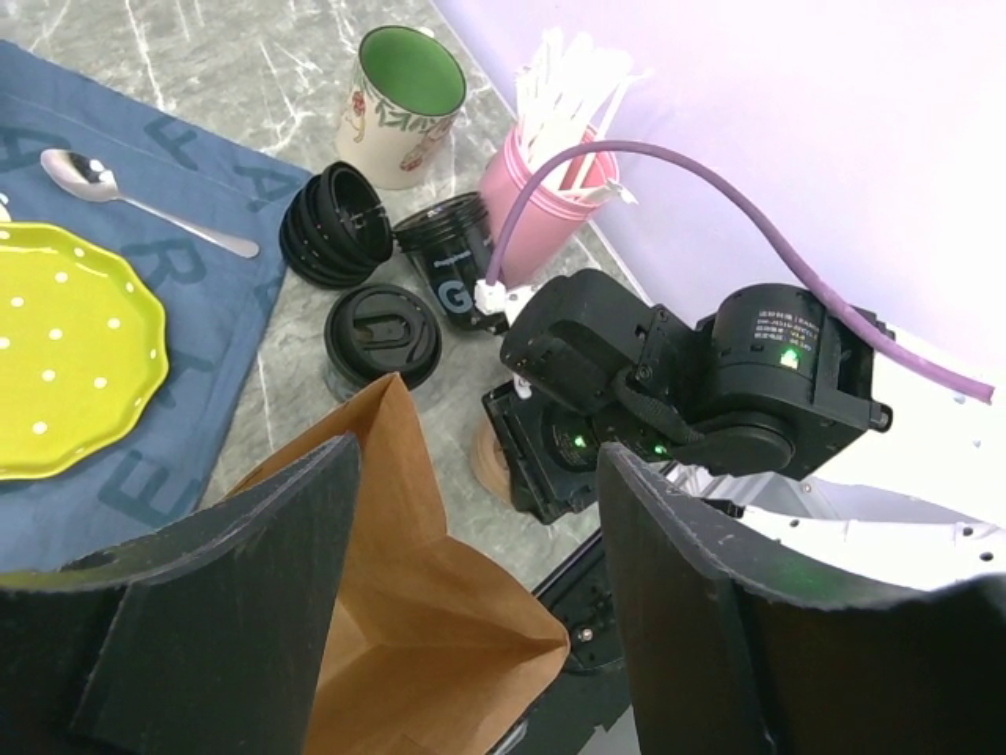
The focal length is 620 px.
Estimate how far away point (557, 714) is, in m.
0.514
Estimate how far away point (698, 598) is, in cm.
7.6
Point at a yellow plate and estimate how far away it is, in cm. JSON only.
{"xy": [82, 326], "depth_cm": 45.4}
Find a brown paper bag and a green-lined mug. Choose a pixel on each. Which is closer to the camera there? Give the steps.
Brown paper bag: at (442, 648), depth: about 28.6 cm
Green-lined mug: at (420, 90), depth: about 59.6 cm
Compare the depths: 28.6 < 59.6
Closer to the camera: brown paper bag
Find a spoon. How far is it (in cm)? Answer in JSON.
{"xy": [82, 176], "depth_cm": 48.7}
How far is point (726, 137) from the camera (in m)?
0.621
